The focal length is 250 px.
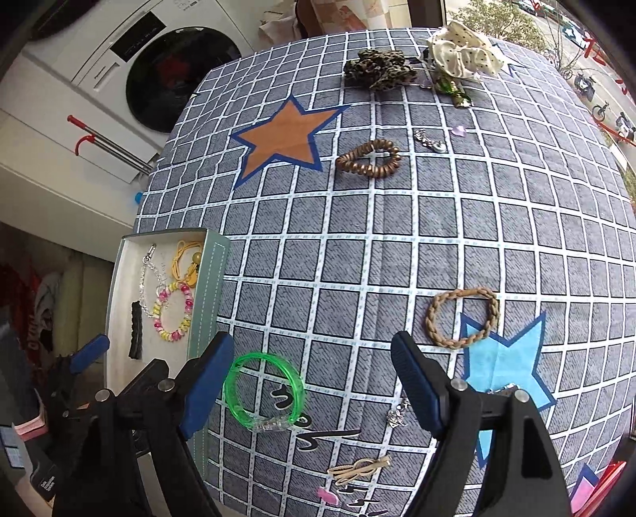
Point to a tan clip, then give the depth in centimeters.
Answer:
[359,469], 15.4 centimeters

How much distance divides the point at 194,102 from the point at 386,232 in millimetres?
476

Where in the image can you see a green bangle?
(263,392)

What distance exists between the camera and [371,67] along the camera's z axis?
20.6cm

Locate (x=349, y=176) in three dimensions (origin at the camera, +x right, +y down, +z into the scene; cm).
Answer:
(3.6, -9.1, 22.1)

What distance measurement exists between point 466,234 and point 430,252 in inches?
1.44

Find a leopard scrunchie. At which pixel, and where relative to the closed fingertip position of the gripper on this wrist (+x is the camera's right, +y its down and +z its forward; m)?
[380, 72], offset (0.079, -0.267, 0.077)

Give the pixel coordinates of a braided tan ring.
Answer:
[463, 318]

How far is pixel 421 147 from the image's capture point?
20.2 cm

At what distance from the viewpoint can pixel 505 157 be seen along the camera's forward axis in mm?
167

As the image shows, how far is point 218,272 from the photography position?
23.3 centimetres

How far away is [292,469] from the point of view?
0.174m

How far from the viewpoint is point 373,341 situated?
181 millimetres

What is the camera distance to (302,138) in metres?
0.252

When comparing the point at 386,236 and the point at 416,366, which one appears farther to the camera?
the point at 386,236

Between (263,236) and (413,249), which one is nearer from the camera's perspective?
(413,249)

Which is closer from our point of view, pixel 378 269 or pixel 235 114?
pixel 378 269

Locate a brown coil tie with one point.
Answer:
(369, 159)

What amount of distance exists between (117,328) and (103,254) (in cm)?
91.0

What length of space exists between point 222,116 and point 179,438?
16.52 inches

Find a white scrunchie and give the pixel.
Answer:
[465,55]

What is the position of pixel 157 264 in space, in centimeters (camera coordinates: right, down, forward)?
(-20.9, -1.0, 28.6)

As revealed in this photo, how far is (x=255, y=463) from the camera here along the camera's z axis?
7.31 inches
